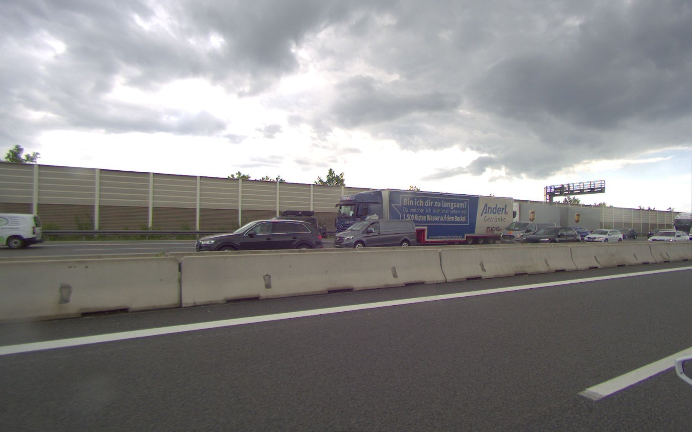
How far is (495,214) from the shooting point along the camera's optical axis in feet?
100

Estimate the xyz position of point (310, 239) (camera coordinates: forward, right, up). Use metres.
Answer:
(14.72, -1.59, -0.82)

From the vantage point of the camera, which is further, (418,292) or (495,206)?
(495,206)

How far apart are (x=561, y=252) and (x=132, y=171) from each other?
3361 centimetres

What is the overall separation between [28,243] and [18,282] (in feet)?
60.3

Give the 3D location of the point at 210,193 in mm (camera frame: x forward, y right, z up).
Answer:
(35190, -13692, 2434)

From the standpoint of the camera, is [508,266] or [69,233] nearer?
[508,266]

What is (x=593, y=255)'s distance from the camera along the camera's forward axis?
1285 cm

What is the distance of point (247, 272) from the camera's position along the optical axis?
654cm

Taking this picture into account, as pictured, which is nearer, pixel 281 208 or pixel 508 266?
pixel 508 266

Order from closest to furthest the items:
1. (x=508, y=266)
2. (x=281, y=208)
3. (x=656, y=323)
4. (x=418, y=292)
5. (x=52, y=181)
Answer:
1. (x=656, y=323)
2. (x=418, y=292)
3. (x=508, y=266)
4. (x=52, y=181)
5. (x=281, y=208)

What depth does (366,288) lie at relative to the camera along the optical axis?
7662 millimetres

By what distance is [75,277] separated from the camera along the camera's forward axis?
5.29 meters

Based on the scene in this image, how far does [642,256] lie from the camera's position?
1466 cm

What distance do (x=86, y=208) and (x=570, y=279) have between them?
34.8 m

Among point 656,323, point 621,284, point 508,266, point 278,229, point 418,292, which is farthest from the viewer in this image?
point 278,229

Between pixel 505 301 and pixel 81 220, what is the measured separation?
1290 inches

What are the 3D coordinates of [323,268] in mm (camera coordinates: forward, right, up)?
(7369, -514, -988)

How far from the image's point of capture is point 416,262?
8.62 metres

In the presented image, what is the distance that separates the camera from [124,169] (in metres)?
31.5

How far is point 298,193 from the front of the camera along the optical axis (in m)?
39.7

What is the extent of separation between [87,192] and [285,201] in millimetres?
17696

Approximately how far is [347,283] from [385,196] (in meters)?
18.4
